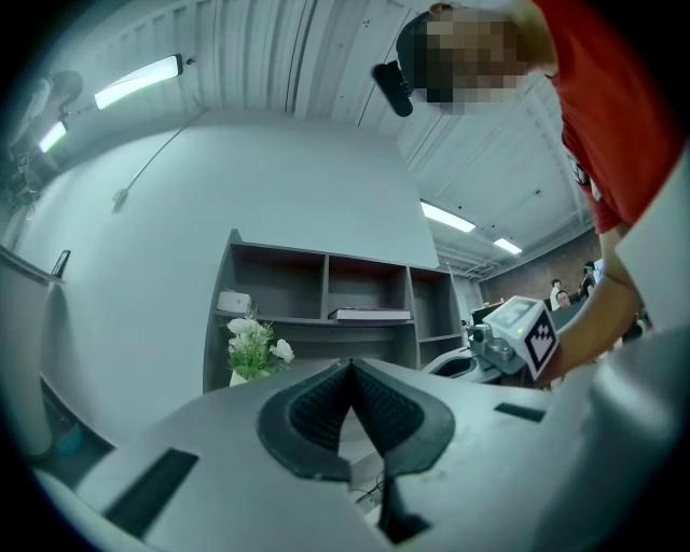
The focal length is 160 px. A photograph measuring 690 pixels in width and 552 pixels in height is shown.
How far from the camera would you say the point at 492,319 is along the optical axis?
184 millimetres

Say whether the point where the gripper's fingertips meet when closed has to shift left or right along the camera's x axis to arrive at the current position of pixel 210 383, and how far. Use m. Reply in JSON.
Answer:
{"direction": "left", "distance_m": 0.353}

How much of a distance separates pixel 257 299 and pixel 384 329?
0.486 meters

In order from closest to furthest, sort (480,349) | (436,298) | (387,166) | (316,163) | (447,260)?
1. (480,349)
2. (436,298)
3. (316,163)
4. (387,166)
5. (447,260)

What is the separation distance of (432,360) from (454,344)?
0.397 feet

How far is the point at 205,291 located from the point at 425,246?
1090 millimetres

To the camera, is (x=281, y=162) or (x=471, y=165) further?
(x=471, y=165)

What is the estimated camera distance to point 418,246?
2.867 ft

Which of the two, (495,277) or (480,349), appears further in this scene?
(495,277)

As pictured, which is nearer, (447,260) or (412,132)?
(412,132)

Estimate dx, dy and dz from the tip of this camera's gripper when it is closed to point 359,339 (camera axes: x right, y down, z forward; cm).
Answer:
(4.3, 18.3, 46.4)

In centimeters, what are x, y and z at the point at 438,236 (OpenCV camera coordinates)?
(201.4, -83.5, 321.2)

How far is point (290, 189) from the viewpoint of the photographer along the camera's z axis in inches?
30.38

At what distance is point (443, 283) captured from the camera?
2.303 feet

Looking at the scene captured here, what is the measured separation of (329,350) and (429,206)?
2.087 meters

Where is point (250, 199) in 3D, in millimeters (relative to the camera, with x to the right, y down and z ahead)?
(-460, -364, 683)

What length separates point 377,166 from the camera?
1.086m

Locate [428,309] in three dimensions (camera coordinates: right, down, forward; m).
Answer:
(0.392, 0.166, 0.712)

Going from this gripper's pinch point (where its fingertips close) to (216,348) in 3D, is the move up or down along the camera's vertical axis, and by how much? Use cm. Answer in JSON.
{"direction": "down", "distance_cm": 14.7}

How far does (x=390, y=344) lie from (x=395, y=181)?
108.4cm

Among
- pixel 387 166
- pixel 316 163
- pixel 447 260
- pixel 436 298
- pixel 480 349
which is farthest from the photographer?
pixel 447 260

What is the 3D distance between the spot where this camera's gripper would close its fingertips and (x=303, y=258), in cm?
46.6

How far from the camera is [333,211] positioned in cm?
79.0

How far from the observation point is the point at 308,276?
23.72 inches

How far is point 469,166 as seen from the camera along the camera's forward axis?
1.597 meters

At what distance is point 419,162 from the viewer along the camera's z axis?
5.622 ft

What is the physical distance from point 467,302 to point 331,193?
5.583 meters
